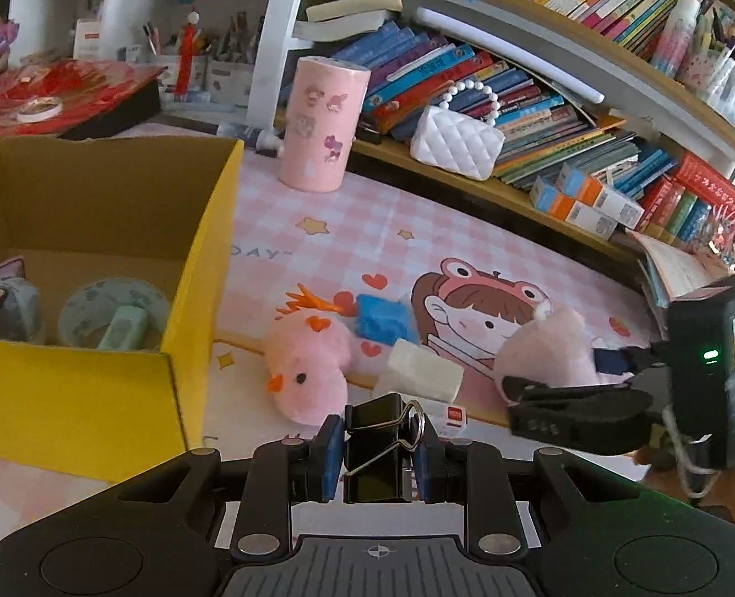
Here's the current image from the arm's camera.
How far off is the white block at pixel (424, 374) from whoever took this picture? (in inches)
~10.4 inches

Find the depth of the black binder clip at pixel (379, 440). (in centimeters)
~11.7 centimeters

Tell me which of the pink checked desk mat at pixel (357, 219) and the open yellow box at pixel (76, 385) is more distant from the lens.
the pink checked desk mat

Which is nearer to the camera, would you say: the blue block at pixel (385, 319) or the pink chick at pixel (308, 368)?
the pink chick

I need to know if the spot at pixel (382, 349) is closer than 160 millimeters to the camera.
no

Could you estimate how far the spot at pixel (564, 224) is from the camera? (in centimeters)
~57.5 centimeters

